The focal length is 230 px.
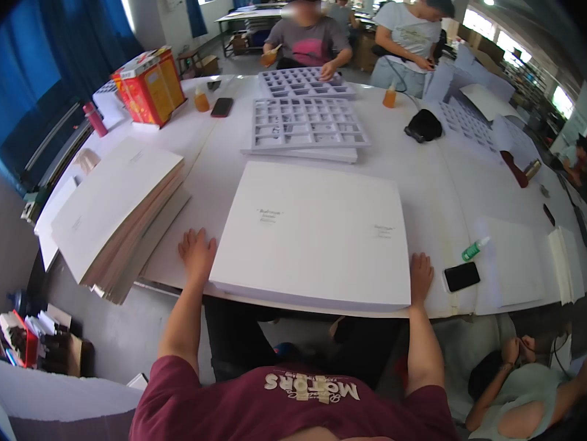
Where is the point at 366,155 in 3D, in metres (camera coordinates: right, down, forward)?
(0.266, -0.237, 0.768)

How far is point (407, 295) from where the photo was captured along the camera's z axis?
423 millimetres

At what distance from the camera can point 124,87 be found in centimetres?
71.1

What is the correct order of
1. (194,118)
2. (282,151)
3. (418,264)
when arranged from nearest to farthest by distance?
(418,264), (282,151), (194,118)

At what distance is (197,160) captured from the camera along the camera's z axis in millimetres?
797

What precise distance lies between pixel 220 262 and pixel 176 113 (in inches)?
37.58

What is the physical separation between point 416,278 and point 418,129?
0.72 metres

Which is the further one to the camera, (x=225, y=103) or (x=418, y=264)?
(x=225, y=103)

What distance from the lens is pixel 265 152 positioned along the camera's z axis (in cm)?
73.7

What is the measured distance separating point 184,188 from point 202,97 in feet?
1.71

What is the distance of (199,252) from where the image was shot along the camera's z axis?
1.782 feet

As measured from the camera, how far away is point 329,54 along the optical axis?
1159 millimetres

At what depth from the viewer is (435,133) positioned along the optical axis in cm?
89.7

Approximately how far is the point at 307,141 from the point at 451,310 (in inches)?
28.69

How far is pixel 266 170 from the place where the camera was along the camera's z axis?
0.61m

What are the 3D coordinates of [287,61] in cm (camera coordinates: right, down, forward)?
(-2.5, -109.2, 127.1)

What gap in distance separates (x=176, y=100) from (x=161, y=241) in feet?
2.46

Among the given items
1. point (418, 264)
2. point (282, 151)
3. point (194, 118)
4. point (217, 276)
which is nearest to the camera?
point (217, 276)

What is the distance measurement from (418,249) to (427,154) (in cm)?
47.1

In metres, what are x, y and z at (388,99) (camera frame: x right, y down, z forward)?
(0.496, -0.627, 0.977)

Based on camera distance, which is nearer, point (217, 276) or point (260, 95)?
point (217, 276)

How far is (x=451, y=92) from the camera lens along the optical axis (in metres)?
1.60
